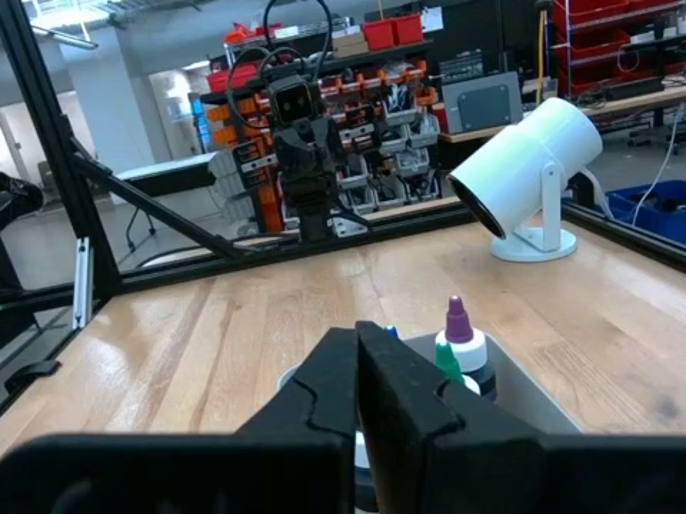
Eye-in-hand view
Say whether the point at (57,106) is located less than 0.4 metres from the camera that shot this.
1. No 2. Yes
1.
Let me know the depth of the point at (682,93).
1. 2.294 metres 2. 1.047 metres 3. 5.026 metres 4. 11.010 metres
1.
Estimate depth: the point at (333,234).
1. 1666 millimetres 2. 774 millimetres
2.
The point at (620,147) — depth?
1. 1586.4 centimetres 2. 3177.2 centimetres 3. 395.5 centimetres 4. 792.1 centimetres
3.
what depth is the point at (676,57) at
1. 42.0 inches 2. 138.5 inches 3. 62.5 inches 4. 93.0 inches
2.
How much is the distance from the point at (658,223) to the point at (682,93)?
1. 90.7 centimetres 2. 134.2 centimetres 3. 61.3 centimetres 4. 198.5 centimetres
3.
